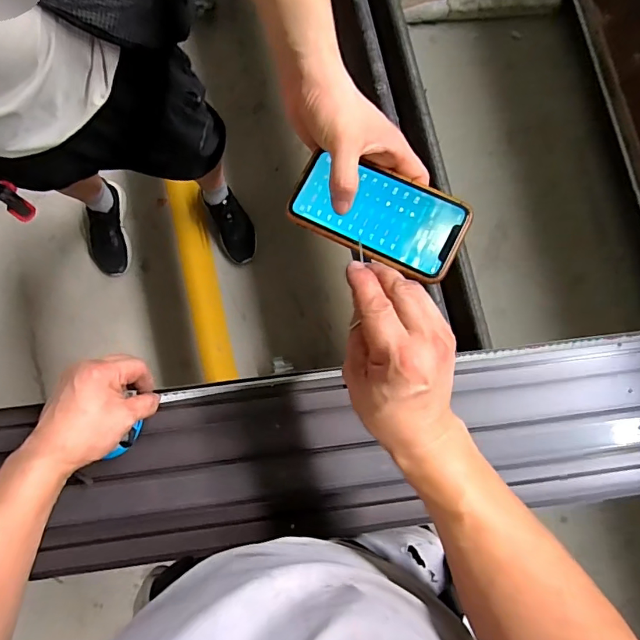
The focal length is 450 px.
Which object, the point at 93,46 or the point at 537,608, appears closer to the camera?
the point at 537,608

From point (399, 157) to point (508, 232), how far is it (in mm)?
1330

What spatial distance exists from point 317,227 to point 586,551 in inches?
57.39

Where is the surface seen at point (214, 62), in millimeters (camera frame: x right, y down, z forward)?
(-344, -838, 1467)

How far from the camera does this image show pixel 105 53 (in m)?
0.482

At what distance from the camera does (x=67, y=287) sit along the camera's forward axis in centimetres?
140.9

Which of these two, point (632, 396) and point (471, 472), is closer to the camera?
point (471, 472)

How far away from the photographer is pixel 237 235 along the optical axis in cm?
139.5

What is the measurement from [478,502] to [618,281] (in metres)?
1.504

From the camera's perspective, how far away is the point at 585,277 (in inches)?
61.96

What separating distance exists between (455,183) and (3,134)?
148.0 cm

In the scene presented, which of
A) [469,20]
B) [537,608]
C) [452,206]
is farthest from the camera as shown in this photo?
[469,20]

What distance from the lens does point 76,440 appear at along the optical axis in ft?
1.350

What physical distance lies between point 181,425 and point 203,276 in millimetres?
983

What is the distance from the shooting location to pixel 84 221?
1390mm

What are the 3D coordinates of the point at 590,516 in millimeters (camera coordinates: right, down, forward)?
(802, 585, 1338)

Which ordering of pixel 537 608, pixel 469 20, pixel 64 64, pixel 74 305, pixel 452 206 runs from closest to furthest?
1. pixel 537 608
2. pixel 452 206
3. pixel 64 64
4. pixel 74 305
5. pixel 469 20

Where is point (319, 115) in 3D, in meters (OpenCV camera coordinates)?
(-0.001, -0.159, 0.351)

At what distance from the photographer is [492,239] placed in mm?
1528

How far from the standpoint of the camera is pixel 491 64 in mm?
1672

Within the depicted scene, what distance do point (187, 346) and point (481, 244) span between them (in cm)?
102.9

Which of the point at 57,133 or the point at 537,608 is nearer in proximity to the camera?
the point at 537,608

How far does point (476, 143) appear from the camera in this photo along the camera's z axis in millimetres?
1676
